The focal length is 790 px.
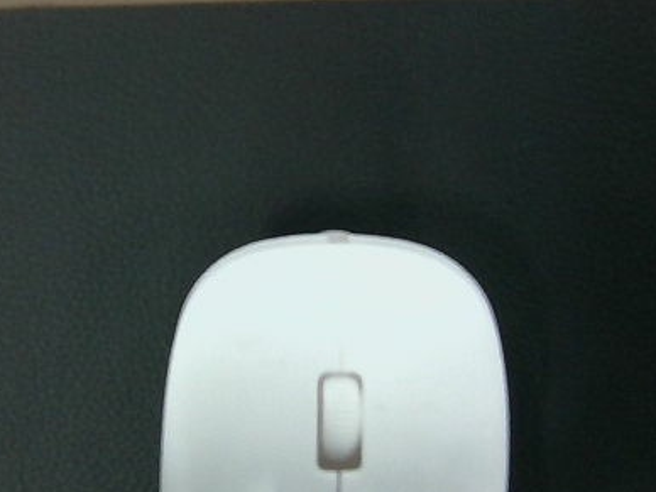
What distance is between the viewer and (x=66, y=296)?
14.7cm

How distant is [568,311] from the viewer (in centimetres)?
15.4

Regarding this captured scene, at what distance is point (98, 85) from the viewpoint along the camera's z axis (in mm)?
142

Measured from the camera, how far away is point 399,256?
0.133 m

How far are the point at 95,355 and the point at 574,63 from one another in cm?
10.4

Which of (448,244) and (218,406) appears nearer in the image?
(218,406)

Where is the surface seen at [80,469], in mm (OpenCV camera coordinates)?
(-49, 45, 151)

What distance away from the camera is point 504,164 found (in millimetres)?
149

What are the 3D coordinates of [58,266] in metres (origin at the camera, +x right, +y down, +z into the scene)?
(-0.051, 0.004, 0.146)

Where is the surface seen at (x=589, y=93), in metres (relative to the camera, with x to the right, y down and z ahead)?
(0.047, -0.027, 0.148)

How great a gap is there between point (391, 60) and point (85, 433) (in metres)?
0.092

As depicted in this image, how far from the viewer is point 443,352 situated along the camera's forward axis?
0.436 ft

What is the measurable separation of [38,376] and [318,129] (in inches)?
2.83

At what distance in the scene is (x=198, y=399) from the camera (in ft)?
0.422

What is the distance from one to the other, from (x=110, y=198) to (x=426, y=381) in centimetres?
6.6

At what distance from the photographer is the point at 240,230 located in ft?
0.482

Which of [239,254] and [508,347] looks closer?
[239,254]

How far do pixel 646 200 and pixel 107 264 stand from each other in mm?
101

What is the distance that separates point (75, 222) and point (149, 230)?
0.014 meters

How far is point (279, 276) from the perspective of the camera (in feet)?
0.428

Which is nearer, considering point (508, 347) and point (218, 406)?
point (218, 406)
